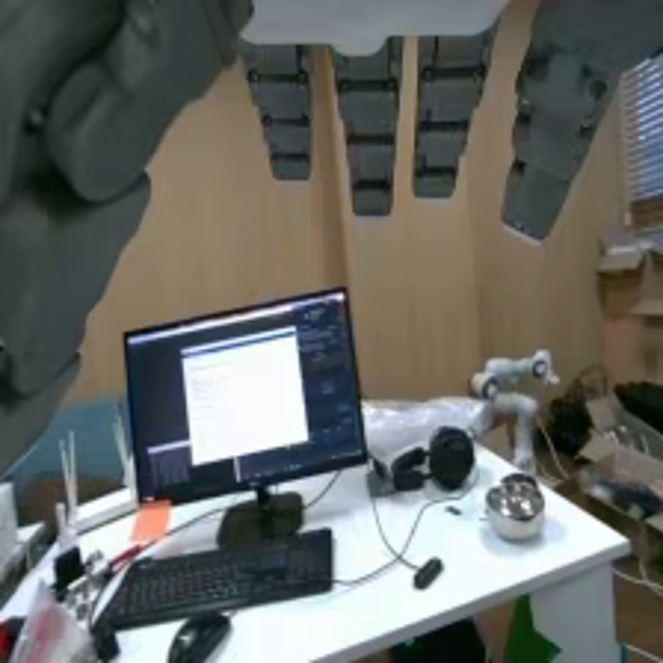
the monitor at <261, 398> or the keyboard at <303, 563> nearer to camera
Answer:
the keyboard
